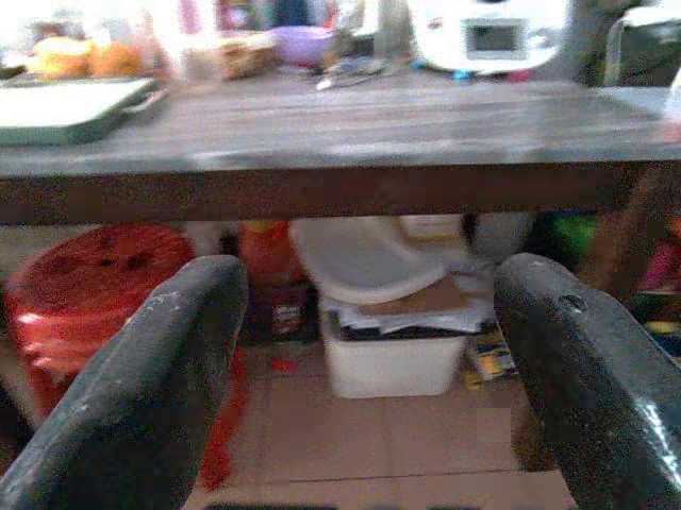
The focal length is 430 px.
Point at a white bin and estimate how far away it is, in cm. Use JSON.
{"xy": [410, 367], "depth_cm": 96.0}
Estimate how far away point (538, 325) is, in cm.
8.0
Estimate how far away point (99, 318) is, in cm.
61.7
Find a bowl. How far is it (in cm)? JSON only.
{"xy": [303, 47], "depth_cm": 82.0}
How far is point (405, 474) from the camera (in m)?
0.88
